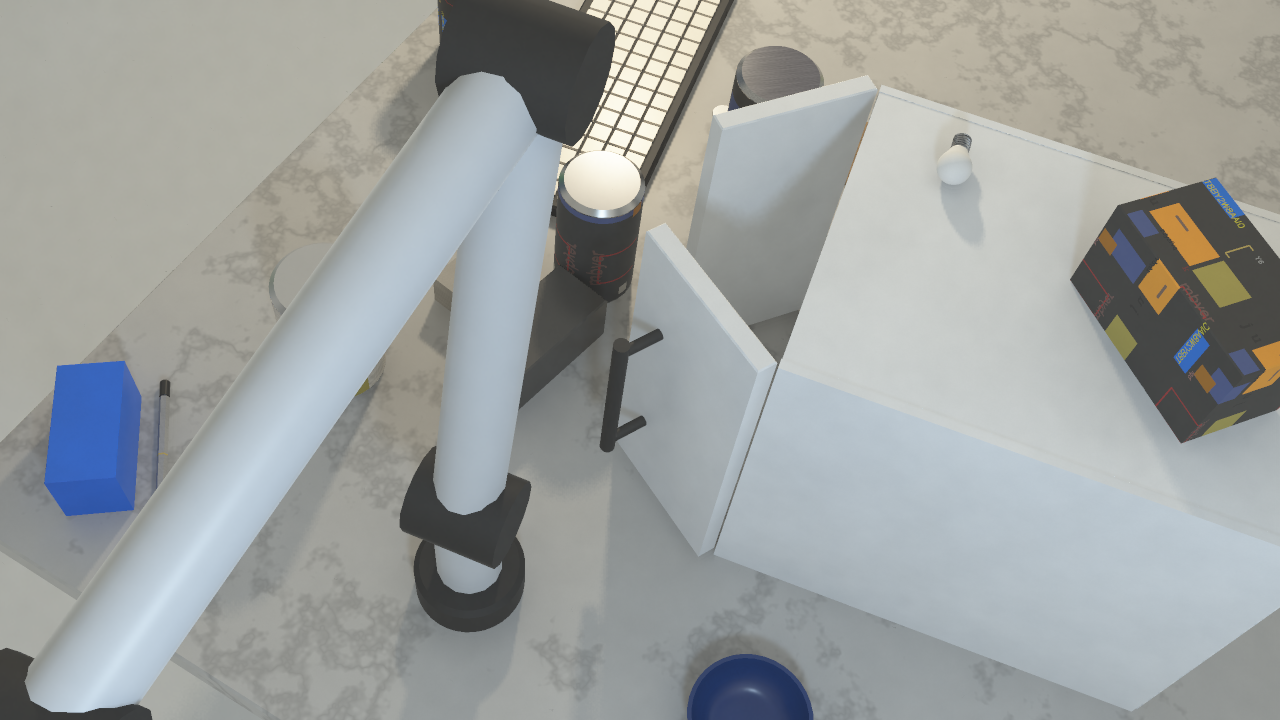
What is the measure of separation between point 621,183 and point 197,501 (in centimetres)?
50.6

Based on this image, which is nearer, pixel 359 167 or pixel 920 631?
pixel 920 631

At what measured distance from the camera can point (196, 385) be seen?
3.182 feet

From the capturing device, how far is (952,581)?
84.0 cm

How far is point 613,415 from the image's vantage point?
0.854 m

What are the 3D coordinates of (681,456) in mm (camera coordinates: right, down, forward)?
(28, 66, 870)

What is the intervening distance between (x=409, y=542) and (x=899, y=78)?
651 millimetres

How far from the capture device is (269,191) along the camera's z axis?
1.075m

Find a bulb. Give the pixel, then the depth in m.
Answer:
[956, 161], 0.782 m

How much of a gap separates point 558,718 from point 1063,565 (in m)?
0.346

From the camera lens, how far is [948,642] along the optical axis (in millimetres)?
914

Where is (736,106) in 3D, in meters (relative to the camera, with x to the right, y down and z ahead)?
(0.081, -0.212, 1.061)

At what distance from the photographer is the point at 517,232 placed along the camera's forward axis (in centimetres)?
62.0

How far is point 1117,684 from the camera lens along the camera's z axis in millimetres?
874

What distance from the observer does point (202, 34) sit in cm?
209.7

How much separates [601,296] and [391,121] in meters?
0.268

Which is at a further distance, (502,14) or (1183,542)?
(1183,542)

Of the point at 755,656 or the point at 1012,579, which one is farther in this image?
the point at 755,656

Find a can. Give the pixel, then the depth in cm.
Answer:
(599,220), 94.5 cm
